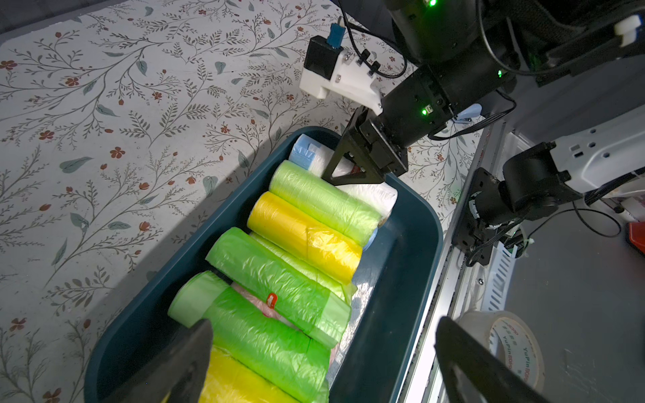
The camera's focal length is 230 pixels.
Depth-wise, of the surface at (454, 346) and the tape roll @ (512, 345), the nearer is the surface at (454, 346).
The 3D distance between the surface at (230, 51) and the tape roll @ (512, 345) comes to 65.5 cm.
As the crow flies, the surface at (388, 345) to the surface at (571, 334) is 37.8 cm.
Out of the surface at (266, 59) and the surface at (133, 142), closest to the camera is the surface at (133, 142).
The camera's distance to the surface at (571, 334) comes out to 38.7 cm.
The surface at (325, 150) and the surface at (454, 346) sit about 23.9 cm from each other.
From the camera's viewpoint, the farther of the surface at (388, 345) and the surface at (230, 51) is the surface at (230, 51).
